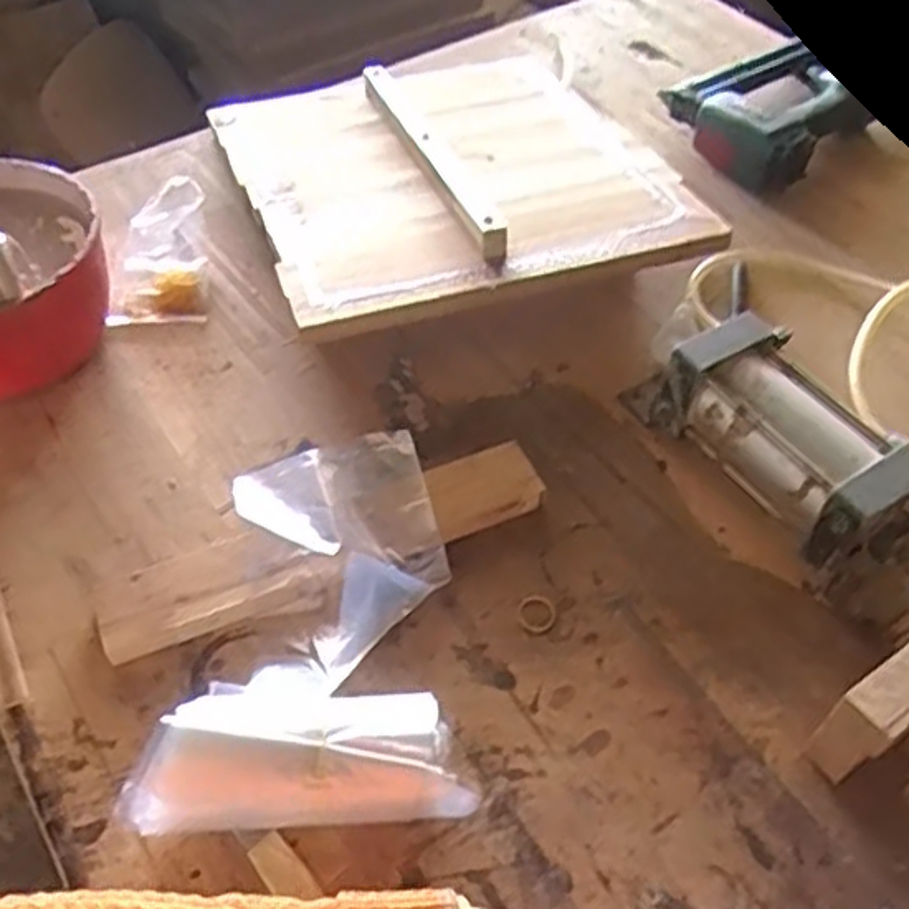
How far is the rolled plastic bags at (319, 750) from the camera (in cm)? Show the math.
Opposite edges: (118, 811), (477, 791)
Real span ≈ 20.0 cm
Apparent span = sqrt((477 - 118)^2 + (811 - 791)^2) = 360 px
Focal length ≈ 940 px
Depth = focal length * real span / apparent span = 940 * 20.0 / 360 = 52.2 cm
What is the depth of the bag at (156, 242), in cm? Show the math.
Opposite edges: (170, 178), (169, 324)
Real span ≈ 12.2 cm
Apparent span = sqrt((170 - 169)^2 + (324 - 178)^2) = 146 px
Depth = focal length * real span / apparent span = 940 * 12.2 / 146 = 78.5 cm
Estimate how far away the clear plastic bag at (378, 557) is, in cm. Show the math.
Opposite edges: (327, 447), (327, 695)
Real span ≈ 16.0 cm
Apparent span = 695 - 447 = 248 px
Depth = focal length * real span / apparent span = 940 * 16.0 / 248 = 60.6 cm
